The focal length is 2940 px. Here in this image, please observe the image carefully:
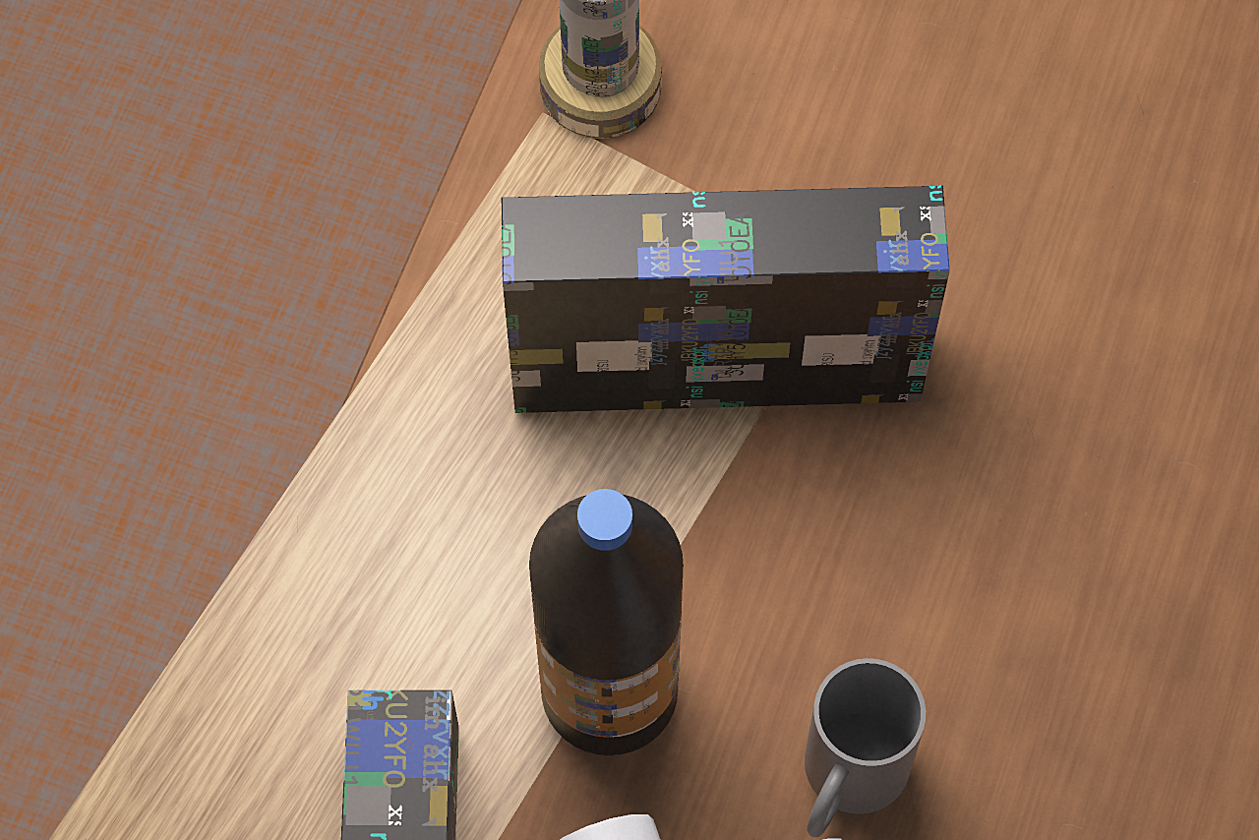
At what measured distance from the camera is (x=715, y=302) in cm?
181.3

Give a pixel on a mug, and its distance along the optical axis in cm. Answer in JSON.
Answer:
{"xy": [863, 729], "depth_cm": 187.3}

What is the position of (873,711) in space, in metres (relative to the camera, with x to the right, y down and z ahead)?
(0.155, 0.185, 1.867)

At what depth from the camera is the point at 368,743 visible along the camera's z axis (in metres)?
1.792

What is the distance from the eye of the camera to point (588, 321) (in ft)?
6.011

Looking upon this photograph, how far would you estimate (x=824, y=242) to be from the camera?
1.788 meters

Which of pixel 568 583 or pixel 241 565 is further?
pixel 241 565

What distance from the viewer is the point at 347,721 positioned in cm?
179.8

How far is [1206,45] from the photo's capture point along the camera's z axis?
2.073 m

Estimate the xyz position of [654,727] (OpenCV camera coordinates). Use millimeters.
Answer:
(16, 194, 1851)

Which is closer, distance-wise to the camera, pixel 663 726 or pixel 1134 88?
pixel 663 726

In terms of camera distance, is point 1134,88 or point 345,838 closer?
point 345,838

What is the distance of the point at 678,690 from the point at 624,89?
1.384 feet

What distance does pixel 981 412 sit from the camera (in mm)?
1964

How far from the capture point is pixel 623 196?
1800 mm

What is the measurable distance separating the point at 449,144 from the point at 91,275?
0.390 metres

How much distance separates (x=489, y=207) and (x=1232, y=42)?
21.20 inches

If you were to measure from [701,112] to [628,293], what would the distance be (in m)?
0.295
